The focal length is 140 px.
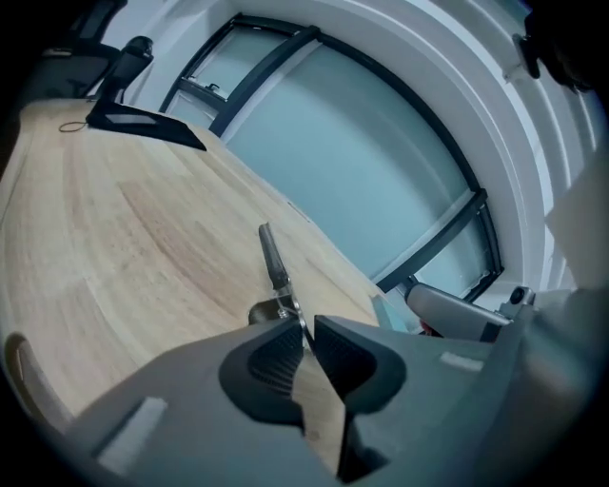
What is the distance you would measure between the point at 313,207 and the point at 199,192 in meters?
0.792

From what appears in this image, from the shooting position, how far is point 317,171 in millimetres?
875

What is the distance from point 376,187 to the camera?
2.756ft

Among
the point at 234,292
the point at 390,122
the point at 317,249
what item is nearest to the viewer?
the point at 234,292

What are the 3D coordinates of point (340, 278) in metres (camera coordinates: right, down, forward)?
(0.100, 0.102, 0.409)

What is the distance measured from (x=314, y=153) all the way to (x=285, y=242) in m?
0.779

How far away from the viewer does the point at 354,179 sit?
2.783 ft

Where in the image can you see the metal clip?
(273,260)

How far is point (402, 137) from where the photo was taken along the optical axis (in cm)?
69.3

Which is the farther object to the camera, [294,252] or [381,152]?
[381,152]

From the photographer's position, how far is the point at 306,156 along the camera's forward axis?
2.798 feet

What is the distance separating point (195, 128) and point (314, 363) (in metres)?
0.877

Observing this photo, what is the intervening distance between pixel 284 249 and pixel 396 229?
909 millimetres

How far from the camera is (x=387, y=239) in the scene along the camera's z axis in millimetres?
933

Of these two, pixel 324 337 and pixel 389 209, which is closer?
pixel 324 337

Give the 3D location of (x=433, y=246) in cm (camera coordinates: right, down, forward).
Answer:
(89.6, 2.3, 81.8)

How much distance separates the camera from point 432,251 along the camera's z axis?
831 mm

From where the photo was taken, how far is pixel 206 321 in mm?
107
